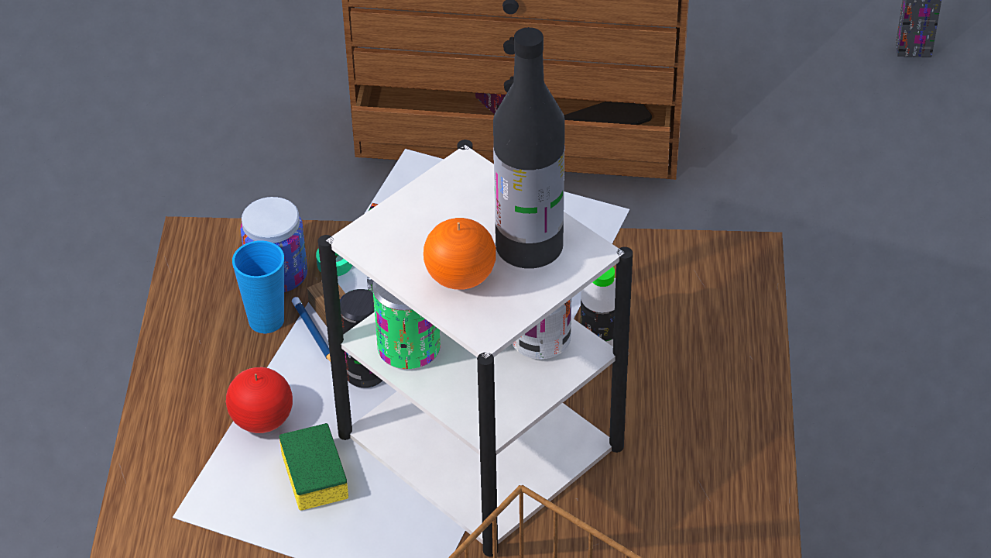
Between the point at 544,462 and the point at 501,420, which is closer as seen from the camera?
the point at 501,420

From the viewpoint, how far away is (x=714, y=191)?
3895mm

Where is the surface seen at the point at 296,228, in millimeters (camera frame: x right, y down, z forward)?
(-258, -66, 2756)

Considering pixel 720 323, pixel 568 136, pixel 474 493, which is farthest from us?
pixel 568 136

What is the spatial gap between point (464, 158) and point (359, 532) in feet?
1.52

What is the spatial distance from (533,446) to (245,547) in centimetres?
37.2

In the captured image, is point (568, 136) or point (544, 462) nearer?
point (544, 462)

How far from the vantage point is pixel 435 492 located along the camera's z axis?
2572mm

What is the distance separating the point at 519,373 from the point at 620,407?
0.15 m

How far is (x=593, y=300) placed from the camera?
2682 mm

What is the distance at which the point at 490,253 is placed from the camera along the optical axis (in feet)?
7.58

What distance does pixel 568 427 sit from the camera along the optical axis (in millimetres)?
2639

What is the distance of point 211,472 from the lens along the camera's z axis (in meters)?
2.61

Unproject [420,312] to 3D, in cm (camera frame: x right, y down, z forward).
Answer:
(-8.2, 3.7, 232.7)

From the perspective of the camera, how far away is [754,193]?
3889 mm

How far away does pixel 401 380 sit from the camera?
2476 mm

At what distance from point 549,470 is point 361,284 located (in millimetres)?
402
